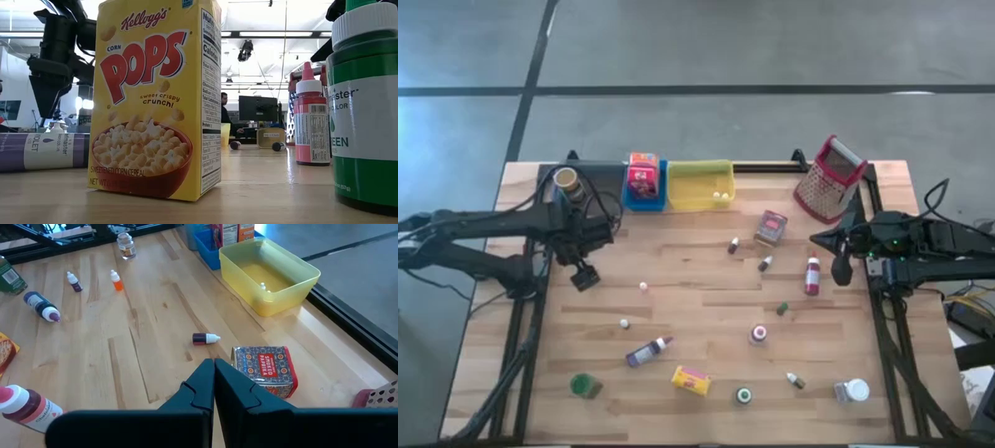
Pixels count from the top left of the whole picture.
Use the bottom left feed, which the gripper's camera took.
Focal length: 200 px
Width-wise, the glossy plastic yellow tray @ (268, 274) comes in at 207 millimeters.
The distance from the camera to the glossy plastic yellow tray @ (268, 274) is 483 millimeters.
